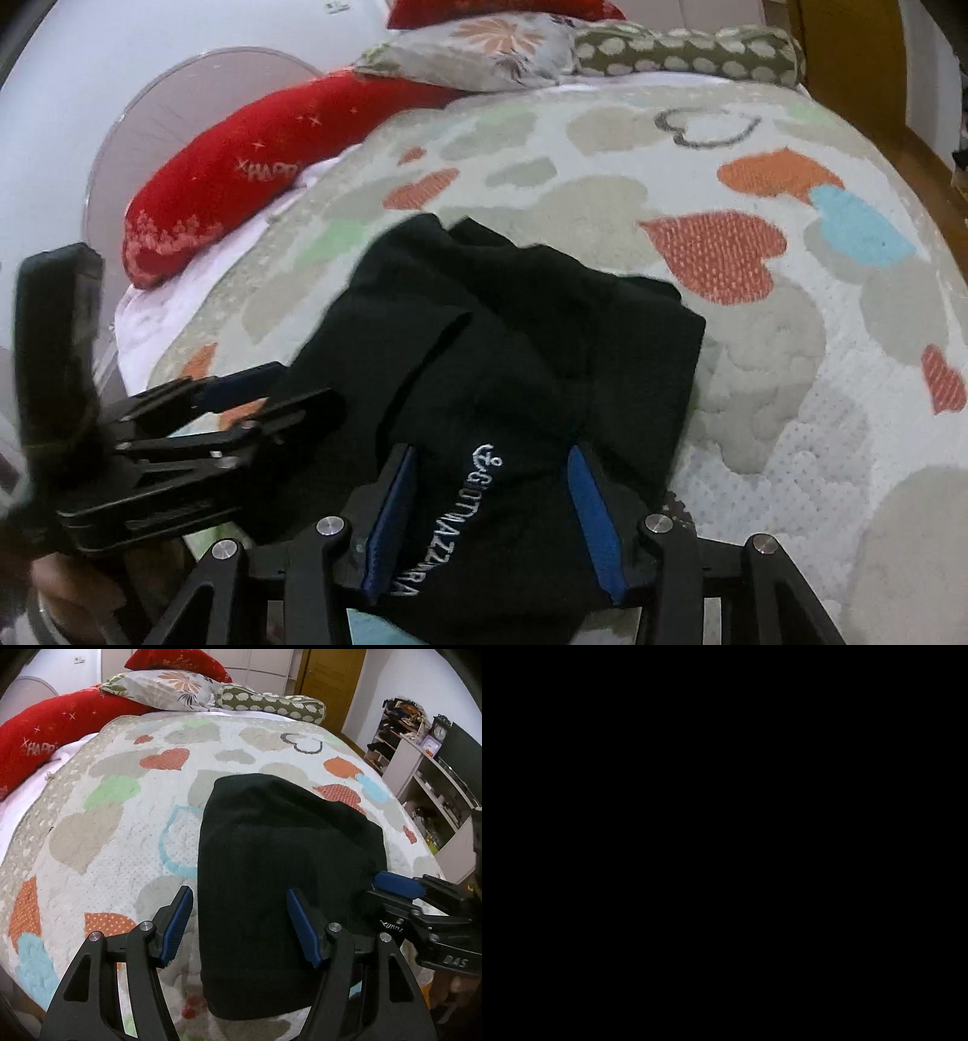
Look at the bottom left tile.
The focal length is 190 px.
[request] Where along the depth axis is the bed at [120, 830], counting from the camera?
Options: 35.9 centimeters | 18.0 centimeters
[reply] 18.0 centimeters
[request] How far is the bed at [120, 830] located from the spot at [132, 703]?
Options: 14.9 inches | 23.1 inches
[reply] 23.1 inches
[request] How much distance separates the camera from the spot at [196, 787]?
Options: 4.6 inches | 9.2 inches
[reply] 9.2 inches
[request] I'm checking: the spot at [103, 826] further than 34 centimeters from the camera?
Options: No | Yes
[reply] No
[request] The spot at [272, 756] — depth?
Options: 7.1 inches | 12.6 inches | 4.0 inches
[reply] 12.6 inches
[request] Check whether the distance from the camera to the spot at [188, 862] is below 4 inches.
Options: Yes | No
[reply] No
